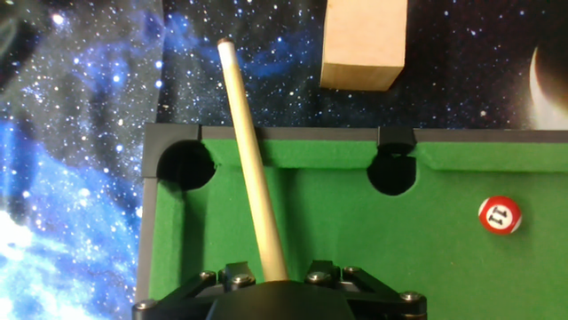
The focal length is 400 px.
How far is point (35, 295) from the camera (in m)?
0.326
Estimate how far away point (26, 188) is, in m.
0.339
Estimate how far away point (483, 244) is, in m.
0.274
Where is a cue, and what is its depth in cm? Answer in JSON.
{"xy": [255, 187], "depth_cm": 25.3}
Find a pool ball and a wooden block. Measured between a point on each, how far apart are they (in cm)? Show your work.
Pool ball: at (500, 212), depth ~ 25.3 cm
Wooden block: at (366, 22), depth ~ 29.1 cm
Difference across the image ~ 15.2 cm
Depth difference = 29.1 - 25.3 = 3.8 cm
Distance = sqrt(difference across the image**2 + depth difference**2) = sqrt(15.2**2 + 3.8**2) = 15.7 cm
